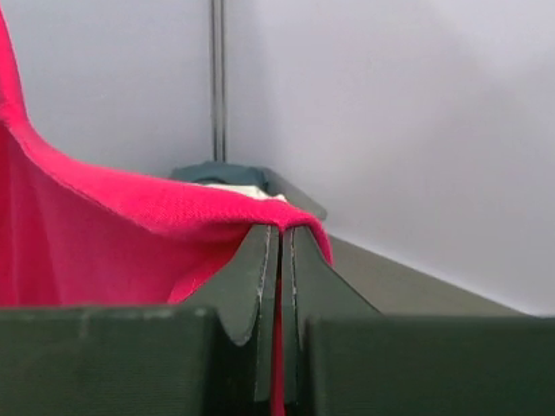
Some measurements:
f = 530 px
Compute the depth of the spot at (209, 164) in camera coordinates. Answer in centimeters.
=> 118.9
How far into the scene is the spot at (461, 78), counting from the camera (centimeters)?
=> 87.0
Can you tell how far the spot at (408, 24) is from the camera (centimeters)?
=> 89.6
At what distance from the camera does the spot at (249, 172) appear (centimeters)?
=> 121.2
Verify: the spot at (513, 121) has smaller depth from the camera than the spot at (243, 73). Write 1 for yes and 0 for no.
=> 1
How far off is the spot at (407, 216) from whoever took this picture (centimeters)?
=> 103.1
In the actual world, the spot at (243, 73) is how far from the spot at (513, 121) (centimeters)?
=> 61.0
